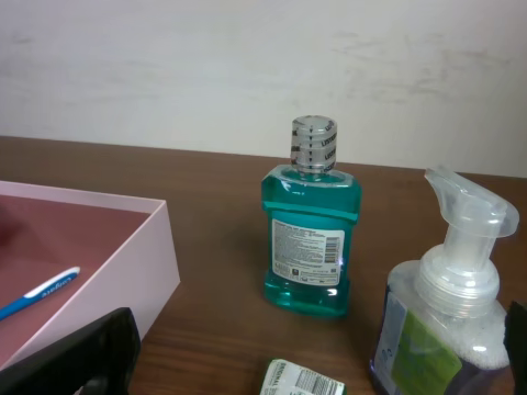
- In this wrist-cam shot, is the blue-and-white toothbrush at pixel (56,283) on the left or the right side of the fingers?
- left
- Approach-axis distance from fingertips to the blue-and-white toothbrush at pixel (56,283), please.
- roughly 19.2 cm
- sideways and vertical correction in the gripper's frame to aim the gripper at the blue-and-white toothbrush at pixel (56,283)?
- left 23.6 cm / down 13.9 cm
